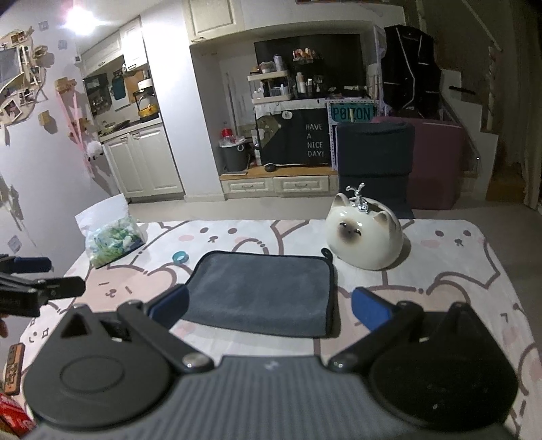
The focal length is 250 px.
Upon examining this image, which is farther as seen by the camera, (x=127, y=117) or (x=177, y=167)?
(x=127, y=117)

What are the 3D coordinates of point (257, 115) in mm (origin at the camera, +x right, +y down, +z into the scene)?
(-118, -987, 1999)

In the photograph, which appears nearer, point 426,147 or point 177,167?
point 426,147

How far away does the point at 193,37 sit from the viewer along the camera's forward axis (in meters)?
1.51

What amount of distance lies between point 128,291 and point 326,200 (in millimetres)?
1876

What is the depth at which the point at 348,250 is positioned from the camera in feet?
1.59

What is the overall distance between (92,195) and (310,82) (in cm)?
172.2

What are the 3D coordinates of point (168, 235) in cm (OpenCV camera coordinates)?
(-29.9, 1.5, 69.3)

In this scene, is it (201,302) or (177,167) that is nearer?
(201,302)

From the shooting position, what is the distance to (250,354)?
1.225ft

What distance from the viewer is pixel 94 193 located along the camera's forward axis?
3.365 ft

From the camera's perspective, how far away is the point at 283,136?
2.06 metres

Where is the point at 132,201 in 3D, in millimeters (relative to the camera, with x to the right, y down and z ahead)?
(-1744, -360, 2824)

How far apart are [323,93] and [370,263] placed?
1.83 meters

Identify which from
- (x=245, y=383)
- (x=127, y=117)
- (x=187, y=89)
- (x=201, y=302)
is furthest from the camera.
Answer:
(x=127, y=117)

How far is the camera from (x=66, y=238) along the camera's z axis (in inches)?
33.99

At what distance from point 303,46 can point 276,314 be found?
2285 millimetres

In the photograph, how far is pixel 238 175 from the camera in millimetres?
2303

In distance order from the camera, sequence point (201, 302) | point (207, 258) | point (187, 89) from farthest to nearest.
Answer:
point (187, 89), point (207, 258), point (201, 302)

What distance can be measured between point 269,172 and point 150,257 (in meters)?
1.76

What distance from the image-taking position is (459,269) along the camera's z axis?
425 millimetres

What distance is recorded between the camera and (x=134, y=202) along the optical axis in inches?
110.95

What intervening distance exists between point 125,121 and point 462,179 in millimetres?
3637
